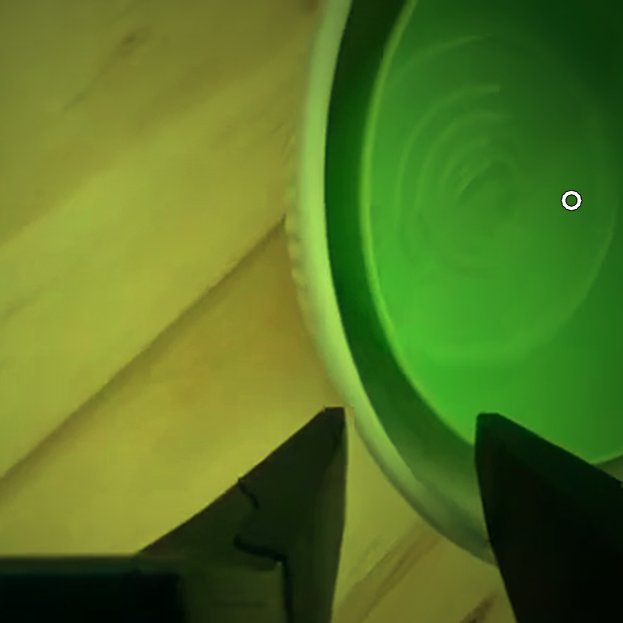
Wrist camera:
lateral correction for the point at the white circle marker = right
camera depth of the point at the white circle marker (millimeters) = 177
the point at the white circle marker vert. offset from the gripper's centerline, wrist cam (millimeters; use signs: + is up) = 33
